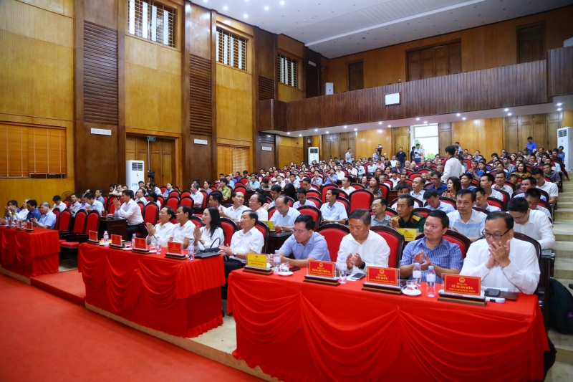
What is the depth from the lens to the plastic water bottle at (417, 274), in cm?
197.0
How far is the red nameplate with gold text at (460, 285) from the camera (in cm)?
170.1
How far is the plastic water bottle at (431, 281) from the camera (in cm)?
183.4
